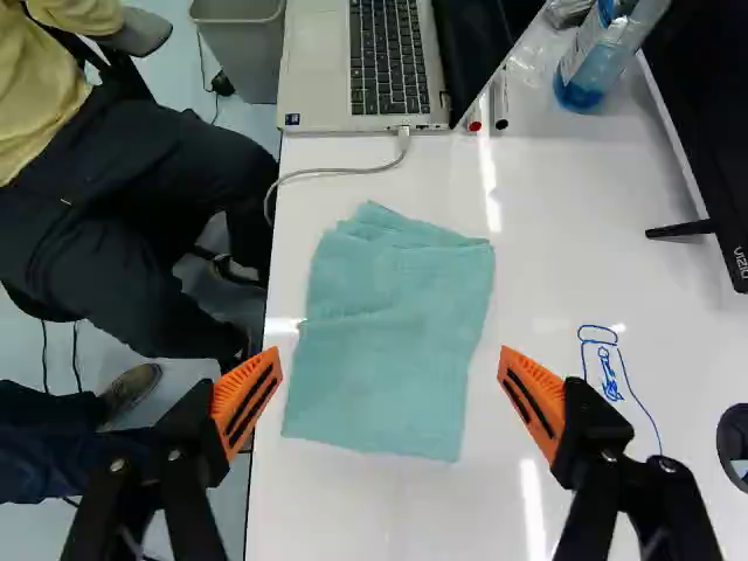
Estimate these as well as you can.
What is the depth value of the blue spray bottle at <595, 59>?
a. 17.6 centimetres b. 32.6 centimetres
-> b. 32.6 centimetres
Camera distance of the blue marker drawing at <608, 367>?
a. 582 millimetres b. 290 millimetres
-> b. 290 millimetres
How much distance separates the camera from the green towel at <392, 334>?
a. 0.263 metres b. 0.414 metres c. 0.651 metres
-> a. 0.263 metres
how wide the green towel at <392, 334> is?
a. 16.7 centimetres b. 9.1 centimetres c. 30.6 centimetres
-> a. 16.7 centimetres
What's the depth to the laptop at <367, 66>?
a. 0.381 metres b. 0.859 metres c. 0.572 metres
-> a. 0.381 metres
